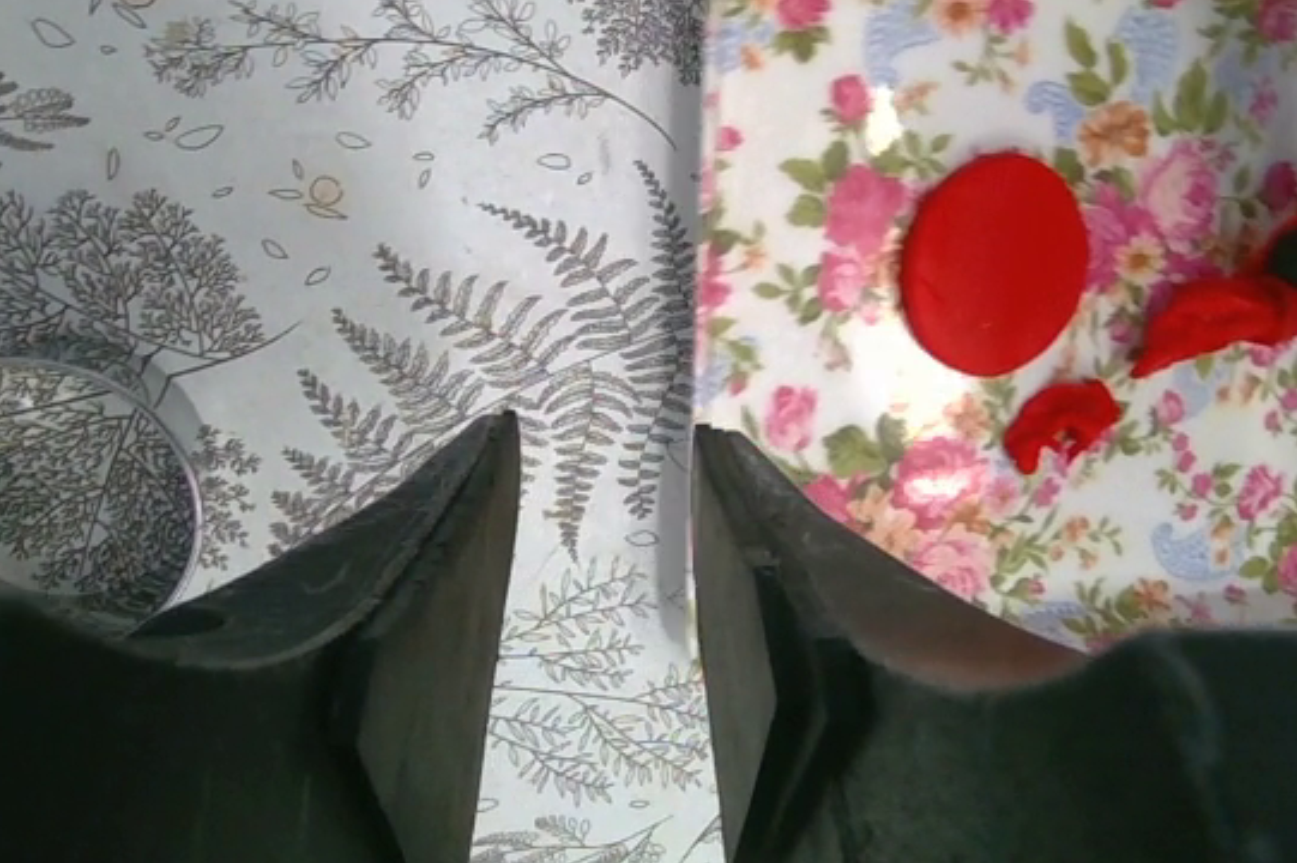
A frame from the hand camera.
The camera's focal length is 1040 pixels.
[request] Would you say the round red dumpling wrapper is wider than 6 inches?
[reply] no
[request] What should the robot do to move the round red dumpling wrapper located at (998,228) to where the red scrap located at (1068,413) is? Give the distances along the camera's left/right, up/down and forward/back.
[reply] right 1.1 inches, down 2.2 inches, forward 0.6 inches
